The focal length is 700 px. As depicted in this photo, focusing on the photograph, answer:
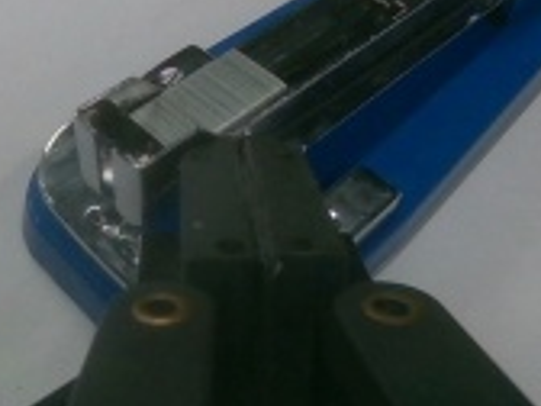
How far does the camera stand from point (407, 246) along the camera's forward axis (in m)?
0.14

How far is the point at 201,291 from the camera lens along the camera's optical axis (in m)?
0.07

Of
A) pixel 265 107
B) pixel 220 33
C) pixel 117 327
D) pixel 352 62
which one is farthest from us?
pixel 220 33

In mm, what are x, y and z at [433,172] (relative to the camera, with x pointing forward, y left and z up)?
(138, -30, 6)

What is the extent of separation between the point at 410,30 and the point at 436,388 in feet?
0.29

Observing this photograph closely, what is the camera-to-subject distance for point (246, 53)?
11.7 centimetres

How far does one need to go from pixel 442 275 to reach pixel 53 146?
0.07m

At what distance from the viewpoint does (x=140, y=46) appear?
0.539 feet

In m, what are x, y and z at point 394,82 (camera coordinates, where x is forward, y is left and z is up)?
(0.135, -0.023, 0.023)

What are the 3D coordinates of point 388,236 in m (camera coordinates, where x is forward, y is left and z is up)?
(0.129, -0.020, -0.006)

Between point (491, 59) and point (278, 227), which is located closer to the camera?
point (278, 227)

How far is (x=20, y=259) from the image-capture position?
128 millimetres

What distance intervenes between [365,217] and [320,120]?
19 mm

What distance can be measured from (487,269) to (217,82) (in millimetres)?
69

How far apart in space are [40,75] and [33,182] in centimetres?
4.1

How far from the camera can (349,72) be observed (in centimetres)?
12.6

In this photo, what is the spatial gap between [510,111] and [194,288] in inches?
4.09

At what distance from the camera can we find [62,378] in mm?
116

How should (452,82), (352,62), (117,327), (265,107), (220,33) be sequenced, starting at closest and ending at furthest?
(117,327) < (265,107) < (352,62) < (452,82) < (220,33)

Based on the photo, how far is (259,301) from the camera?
76 millimetres

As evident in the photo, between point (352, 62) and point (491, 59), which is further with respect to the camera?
point (491, 59)

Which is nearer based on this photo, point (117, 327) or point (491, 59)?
point (117, 327)

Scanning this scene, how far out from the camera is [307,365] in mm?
78
